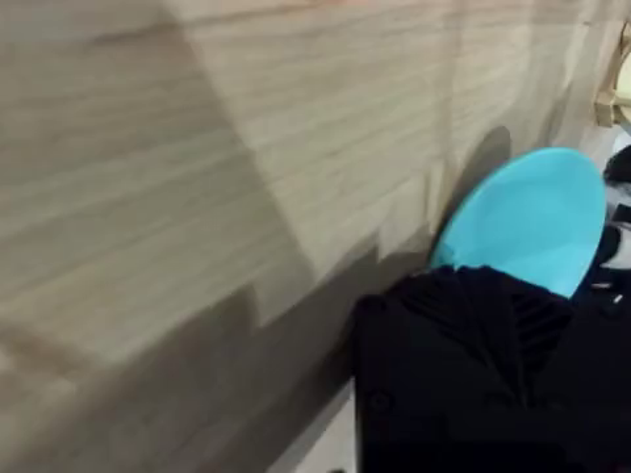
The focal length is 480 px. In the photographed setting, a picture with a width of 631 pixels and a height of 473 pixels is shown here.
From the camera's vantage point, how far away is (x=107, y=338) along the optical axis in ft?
0.254

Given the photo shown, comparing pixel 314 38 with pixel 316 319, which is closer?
pixel 314 38

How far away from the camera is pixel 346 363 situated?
16.2 cm

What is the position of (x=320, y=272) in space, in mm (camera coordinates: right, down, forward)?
(1, 9, 125)

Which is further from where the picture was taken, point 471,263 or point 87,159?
point 471,263

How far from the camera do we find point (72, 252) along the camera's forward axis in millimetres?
67

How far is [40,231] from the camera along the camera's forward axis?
6.3cm

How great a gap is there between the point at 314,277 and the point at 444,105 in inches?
2.96

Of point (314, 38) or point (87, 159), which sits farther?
point (314, 38)

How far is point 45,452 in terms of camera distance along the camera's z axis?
7.5 centimetres

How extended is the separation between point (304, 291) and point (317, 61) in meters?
0.056

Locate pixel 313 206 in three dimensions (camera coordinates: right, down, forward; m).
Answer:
(0.000, -0.007, 0.112)

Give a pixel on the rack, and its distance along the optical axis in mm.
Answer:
(615, 96), 466 mm

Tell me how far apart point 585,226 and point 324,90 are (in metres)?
0.171

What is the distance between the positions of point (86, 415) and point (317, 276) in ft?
0.203

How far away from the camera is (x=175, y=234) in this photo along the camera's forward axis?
0.081m

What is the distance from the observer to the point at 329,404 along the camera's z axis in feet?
0.530

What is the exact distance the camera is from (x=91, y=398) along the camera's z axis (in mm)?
79
